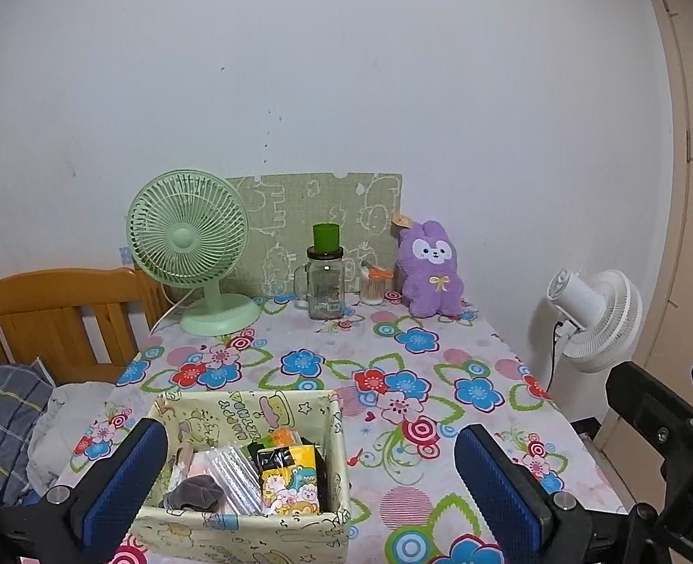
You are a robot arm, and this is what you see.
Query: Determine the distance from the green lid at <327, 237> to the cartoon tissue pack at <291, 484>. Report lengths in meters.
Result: 0.480 meters
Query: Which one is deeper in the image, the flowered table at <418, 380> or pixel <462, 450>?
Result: the flowered table at <418, 380>
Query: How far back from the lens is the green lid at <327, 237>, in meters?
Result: 0.659 meters
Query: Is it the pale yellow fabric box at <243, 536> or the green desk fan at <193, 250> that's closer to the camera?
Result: the pale yellow fabric box
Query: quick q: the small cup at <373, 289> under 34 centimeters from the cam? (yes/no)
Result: no
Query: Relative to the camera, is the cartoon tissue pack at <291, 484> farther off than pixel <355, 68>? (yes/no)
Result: no
